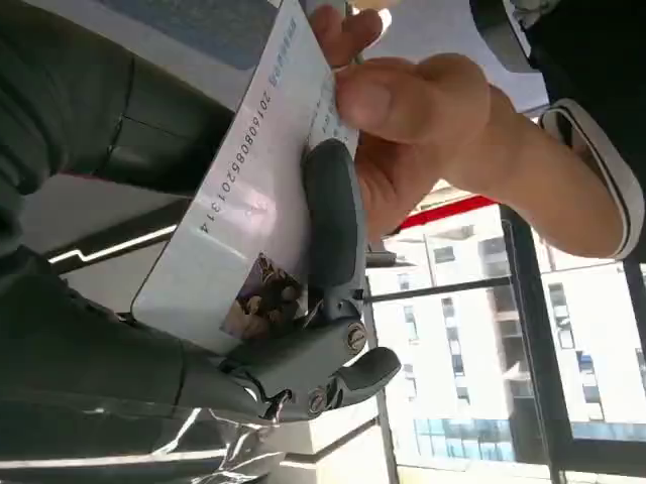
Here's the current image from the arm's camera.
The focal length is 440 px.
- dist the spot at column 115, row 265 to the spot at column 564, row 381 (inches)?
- 177.5 inches
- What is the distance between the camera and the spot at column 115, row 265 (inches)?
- 192.5 inches
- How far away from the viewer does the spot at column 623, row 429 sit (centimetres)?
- 291.1 centimetres
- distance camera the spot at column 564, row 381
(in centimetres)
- 312.4 centimetres
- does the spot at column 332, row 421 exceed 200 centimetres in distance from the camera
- Yes
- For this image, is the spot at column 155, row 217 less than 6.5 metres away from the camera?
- Yes
